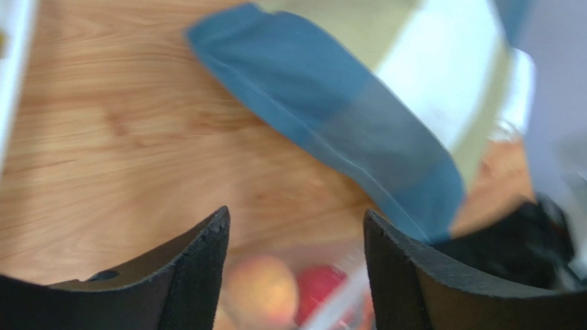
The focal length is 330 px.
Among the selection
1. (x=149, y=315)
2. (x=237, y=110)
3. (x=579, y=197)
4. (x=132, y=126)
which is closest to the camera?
(x=149, y=315)

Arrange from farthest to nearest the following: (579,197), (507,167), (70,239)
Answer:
1. (507,167)
2. (70,239)
3. (579,197)

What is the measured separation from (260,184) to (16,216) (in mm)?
238

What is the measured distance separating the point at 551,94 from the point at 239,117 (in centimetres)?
67.5

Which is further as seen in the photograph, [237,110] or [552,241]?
[237,110]

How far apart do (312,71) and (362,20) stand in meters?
0.075

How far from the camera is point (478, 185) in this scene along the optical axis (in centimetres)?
62.1

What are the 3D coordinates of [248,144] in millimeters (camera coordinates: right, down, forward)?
(-55, -25, 404)

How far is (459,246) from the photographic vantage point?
9.89 inches

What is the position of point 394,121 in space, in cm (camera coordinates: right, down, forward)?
(10.7, -4.6, 34.2)

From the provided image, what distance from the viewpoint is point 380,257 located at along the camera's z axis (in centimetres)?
11.6

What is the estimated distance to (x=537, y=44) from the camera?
27.00 inches

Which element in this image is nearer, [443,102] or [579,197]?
[579,197]

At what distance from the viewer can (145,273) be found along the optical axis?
3.00 inches

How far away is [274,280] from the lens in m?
0.398

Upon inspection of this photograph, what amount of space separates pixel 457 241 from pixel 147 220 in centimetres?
29.6

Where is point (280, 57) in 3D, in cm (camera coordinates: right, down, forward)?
(-1.2, -10.0, 30.4)

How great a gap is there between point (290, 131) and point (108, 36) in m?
0.215

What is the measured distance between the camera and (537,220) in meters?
0.217

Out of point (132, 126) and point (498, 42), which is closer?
point (132, 126)

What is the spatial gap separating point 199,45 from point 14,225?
22.9 cm

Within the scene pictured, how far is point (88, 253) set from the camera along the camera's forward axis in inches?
12.22

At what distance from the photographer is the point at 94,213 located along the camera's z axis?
1.040ft
